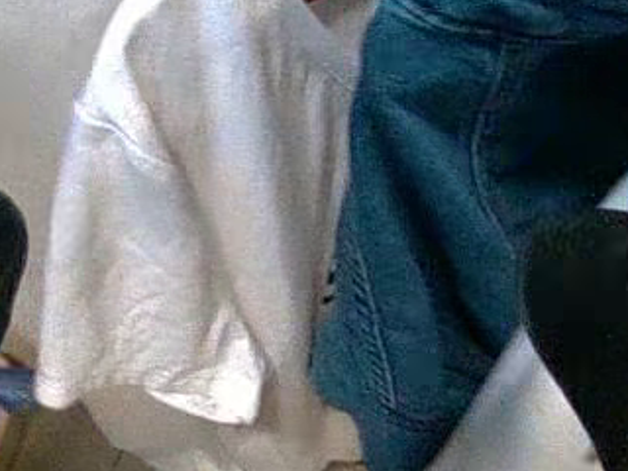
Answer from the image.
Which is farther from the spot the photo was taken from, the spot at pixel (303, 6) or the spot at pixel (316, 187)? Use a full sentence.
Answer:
Of the spot at pixel (303, 6) and the spot at pixel (316, 187), the one sitting further away is the spot at pixel (316, 187).
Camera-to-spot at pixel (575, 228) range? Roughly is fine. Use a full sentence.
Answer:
In this image, the depth of the spot at pixel (575, 228) is roughly 10 cm.
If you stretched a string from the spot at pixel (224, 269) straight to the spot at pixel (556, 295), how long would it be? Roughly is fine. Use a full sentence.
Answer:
The spot at pixel (556, 295) lies at a distance from the spot at pixel (224, 269) of about 34 cm.
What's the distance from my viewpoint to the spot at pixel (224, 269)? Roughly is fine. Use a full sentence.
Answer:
The spot at pixel (224, 269) sits 43 cm from the camera.
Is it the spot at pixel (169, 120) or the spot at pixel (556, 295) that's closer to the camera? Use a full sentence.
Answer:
Comparing how far the spot at pixel (169, 120) and the spot at pixel (556, 295) are from the camera, the nearer is the spot at pixel (556, 295).
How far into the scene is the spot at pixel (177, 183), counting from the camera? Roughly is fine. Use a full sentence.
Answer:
Relative to the camera, the spot at pixel (177, 183) sits at a depth of 37 cm.
